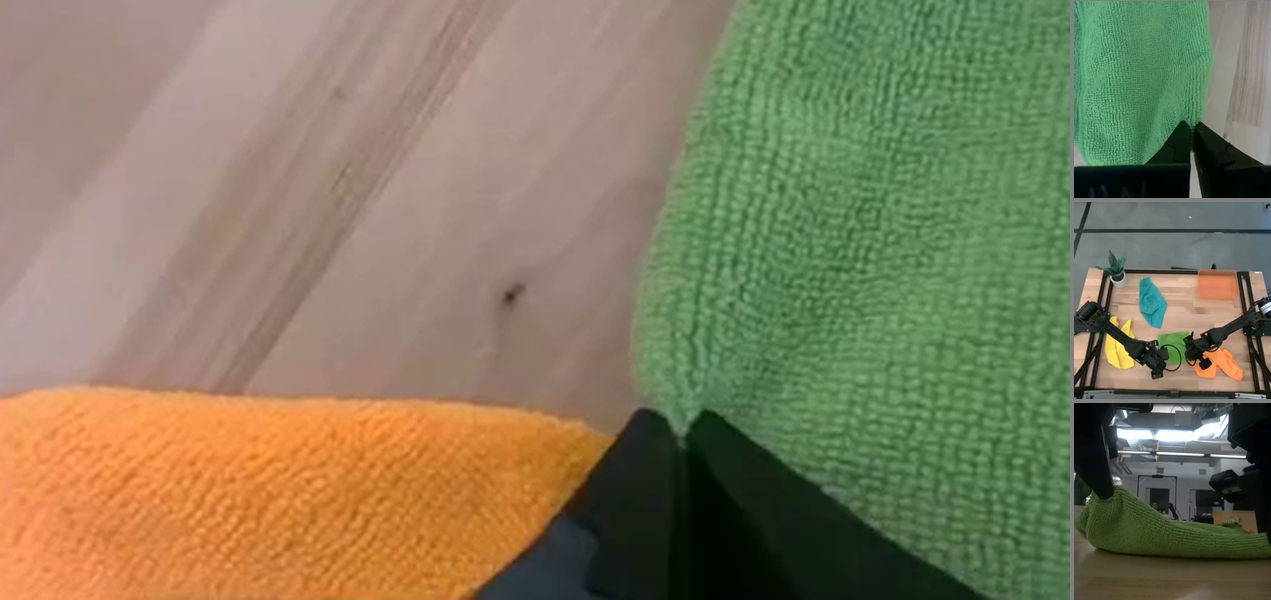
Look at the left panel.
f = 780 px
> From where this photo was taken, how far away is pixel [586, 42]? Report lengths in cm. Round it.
Close to 14 cm.
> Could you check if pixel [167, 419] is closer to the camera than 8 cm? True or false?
false
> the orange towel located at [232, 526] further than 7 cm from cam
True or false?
true
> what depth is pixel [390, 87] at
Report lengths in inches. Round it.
Close to 6 in.
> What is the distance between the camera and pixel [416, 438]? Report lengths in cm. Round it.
The camera is 12 cm from pixel [416, 438].
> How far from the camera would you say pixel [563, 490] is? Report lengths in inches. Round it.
About 5 in from the camera.
